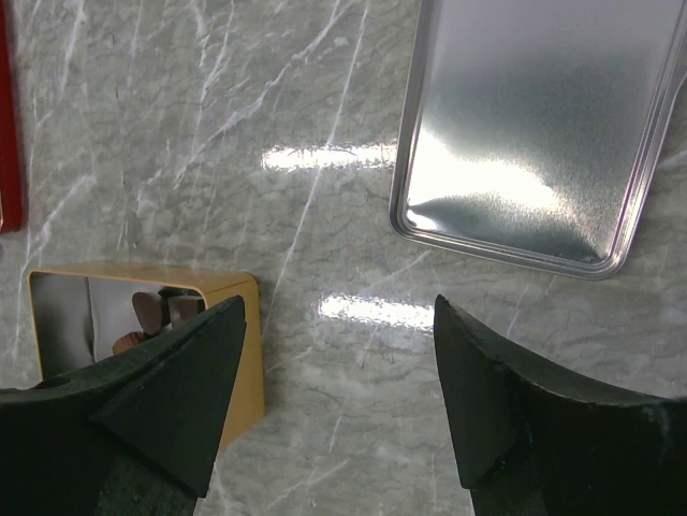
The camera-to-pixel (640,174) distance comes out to 19.4 centimeters.
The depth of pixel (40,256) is 40.5 centimeters.
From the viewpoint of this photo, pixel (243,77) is 28.0 centimeters away.
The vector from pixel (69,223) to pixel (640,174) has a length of 43.3 centimeters.
